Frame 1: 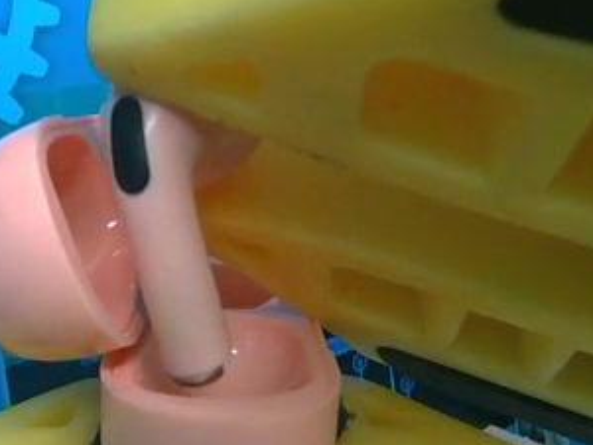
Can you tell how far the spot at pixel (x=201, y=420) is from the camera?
6.7 centimeters
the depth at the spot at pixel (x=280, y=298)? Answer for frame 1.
8.4 centimeters
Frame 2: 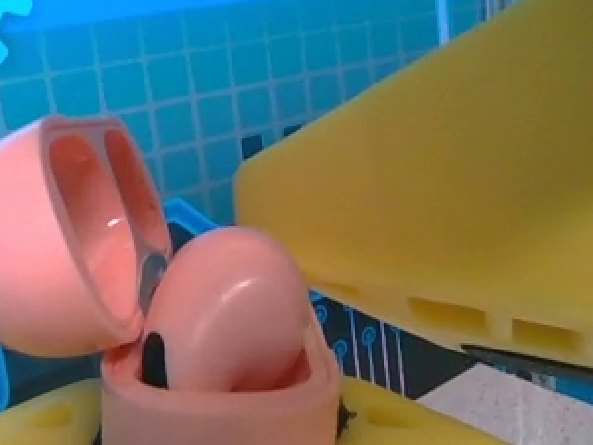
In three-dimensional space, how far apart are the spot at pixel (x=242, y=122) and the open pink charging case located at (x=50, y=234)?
54.4 centimeters
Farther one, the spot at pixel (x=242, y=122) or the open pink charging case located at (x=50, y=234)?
the spot at pixel (x=242, y=122)
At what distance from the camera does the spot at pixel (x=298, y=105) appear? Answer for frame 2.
64.3 centimeters
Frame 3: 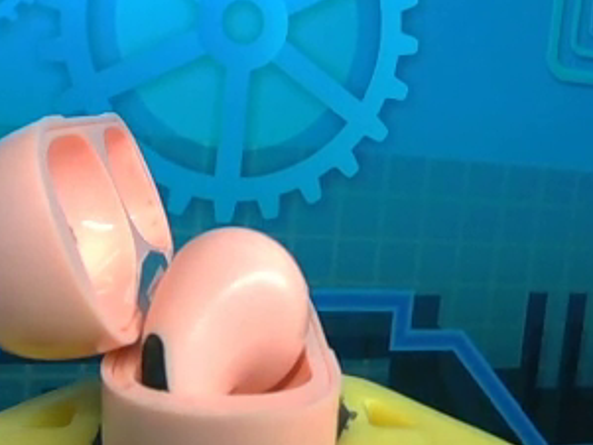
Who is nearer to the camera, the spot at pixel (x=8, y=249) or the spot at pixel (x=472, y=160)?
the spot at pixel (x=8, y=249)
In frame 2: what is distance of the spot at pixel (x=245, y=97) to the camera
60.6 centimeters
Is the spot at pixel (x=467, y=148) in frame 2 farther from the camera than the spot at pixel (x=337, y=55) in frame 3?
nope
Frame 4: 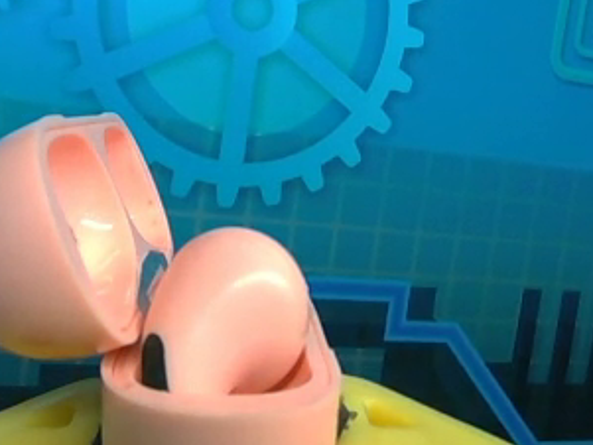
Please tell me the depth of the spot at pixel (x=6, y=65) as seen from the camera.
48.2 centimeters
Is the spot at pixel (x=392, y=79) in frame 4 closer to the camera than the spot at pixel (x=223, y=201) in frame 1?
nope
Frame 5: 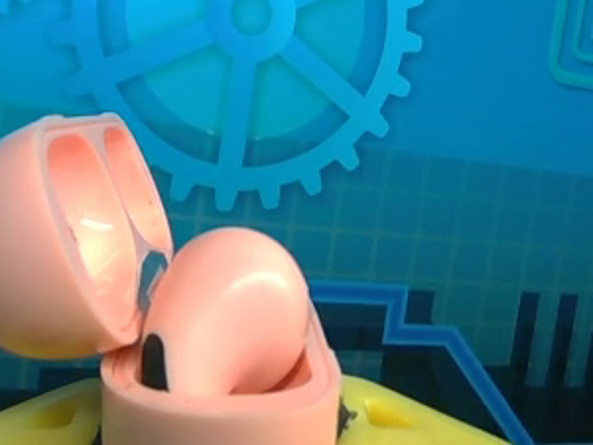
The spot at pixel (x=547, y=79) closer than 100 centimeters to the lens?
yep
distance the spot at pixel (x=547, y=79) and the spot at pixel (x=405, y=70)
13.9 centimeters
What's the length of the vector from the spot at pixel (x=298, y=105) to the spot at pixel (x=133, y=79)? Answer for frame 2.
15.7 centimeters
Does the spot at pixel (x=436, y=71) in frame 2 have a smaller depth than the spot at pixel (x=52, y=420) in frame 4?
nope
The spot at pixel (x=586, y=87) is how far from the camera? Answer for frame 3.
67.8 centimeters
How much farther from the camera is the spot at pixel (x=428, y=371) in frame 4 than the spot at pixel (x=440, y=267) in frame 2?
57.3 centimeters
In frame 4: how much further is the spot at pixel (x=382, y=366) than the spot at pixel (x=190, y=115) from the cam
10.9 centimeters
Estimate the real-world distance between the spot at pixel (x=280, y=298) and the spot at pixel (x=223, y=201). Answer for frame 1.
1.6 centimeters
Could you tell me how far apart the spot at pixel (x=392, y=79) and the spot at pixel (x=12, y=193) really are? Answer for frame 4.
55.3 centimeters
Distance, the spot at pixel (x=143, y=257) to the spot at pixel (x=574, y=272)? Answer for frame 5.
69.2 centimeters
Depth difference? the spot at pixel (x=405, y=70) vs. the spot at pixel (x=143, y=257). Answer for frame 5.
53.3 centimeters
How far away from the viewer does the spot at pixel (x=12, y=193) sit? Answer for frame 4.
7.4 centimeters
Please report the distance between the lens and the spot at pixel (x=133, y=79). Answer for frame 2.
54.1 centimeters
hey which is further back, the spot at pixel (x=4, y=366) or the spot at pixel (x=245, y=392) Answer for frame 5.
the spot at pixel (x=4, y=366)
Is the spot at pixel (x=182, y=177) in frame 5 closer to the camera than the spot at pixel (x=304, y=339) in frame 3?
nope
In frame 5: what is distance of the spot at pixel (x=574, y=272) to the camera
72.0 centimeters
